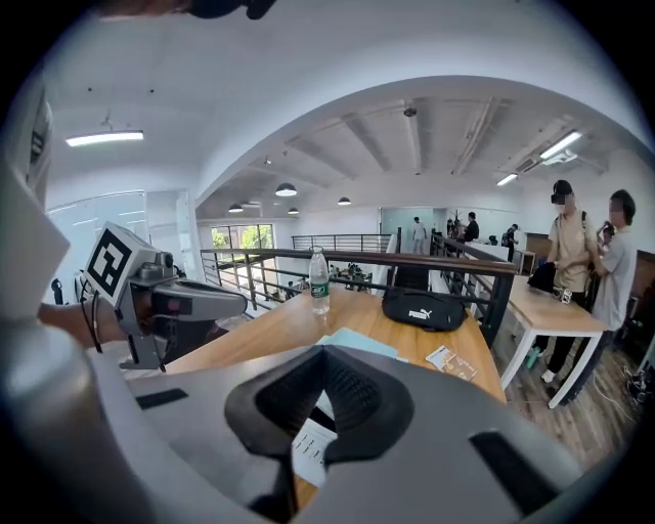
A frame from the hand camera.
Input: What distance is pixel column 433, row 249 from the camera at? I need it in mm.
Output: It's 4785 millimeters away.
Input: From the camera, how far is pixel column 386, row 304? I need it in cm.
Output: 71.2 centimeters or so.
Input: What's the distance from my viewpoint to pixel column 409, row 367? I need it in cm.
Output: Approximately 6.5 centimeters.
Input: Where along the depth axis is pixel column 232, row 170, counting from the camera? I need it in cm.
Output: 174.5 centimeters or so.
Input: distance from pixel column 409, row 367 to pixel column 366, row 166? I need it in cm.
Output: approx 589.7 centimeters
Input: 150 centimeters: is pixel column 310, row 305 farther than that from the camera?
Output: no
